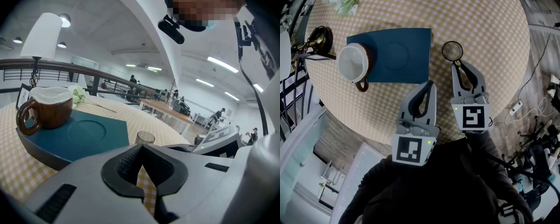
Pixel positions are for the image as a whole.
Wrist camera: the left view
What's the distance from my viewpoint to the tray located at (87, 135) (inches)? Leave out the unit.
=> 4.4
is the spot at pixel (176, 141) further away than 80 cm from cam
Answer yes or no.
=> no
